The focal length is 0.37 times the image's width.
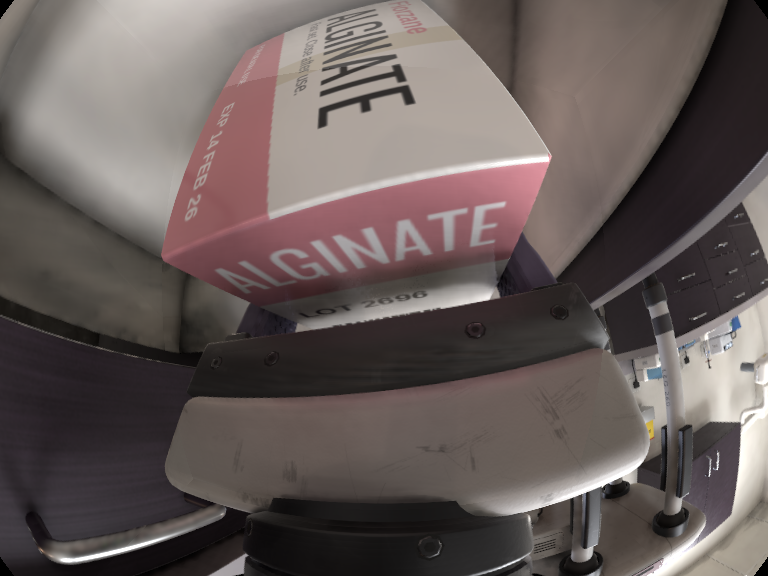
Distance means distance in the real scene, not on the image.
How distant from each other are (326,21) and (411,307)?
0.446 feet

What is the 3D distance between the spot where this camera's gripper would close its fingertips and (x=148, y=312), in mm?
290

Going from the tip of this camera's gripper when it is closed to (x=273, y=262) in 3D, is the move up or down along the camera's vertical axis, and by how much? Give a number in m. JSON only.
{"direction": "down", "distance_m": 0.025}

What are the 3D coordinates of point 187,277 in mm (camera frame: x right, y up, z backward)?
(-260, 14, -312)

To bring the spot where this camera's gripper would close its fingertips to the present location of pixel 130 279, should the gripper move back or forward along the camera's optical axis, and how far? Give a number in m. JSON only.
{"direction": "forward", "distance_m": 0.072}

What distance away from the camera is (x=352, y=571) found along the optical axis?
0.076 feet

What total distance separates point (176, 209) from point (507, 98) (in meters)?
0.083

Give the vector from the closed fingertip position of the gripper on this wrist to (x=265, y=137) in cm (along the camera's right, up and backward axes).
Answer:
(-3.0, 0.5, 9.3)

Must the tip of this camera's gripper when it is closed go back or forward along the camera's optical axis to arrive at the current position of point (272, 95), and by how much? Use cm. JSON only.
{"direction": "back", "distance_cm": 8.5}

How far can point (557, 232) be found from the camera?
0.140 m

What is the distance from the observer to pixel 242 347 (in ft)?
0.240

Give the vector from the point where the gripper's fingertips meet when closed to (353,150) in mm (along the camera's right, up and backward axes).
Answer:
(-7, -5, 101)

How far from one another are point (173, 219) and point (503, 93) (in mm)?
83

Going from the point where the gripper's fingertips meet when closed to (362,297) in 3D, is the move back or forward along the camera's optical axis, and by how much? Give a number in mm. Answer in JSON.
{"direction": "back", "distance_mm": 51}

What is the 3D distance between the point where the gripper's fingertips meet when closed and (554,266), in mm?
106

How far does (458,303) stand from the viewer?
4.84 inches

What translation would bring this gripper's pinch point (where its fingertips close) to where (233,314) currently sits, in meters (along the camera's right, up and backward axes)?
(-0.164, -0.060, -0.125)

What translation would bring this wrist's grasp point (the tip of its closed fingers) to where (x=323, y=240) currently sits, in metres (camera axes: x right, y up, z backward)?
(-0.015, -0.021, 0.090)

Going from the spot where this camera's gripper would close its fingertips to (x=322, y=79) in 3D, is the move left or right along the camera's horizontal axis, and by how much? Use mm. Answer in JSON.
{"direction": "left", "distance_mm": 18}

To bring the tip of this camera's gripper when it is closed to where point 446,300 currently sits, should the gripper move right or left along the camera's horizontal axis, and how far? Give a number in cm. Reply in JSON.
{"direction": "right", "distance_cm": 2.4}
